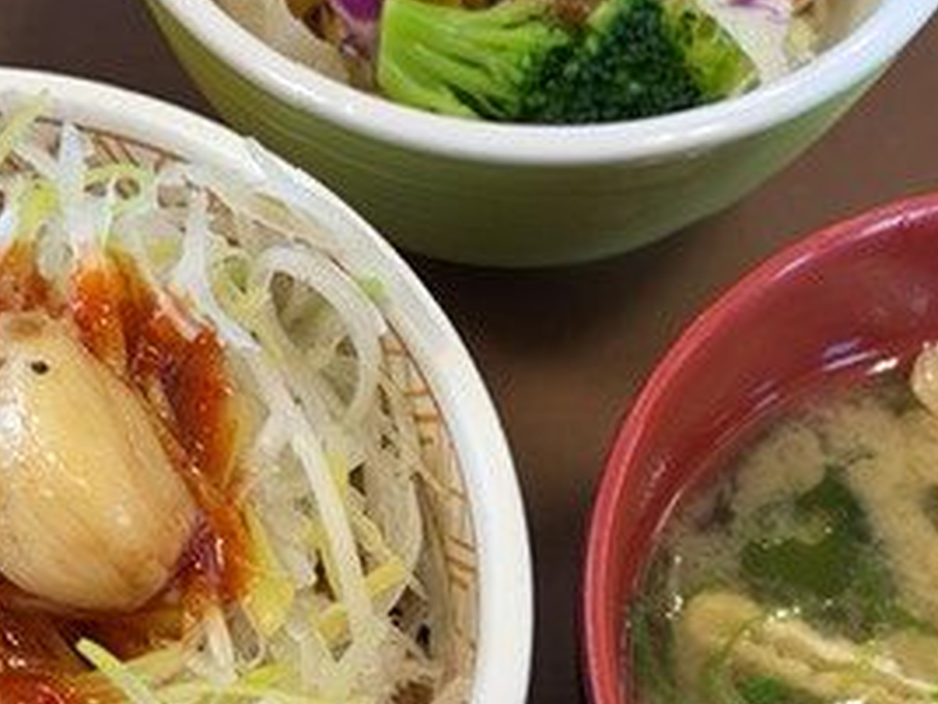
depth order the broccoli floret at column 642, row 61 vs the garlic clove at column 71, row 474 - farther = broccoli floret
the wakame seaweed at column 820, row 558 depth estimate (cm) = 30
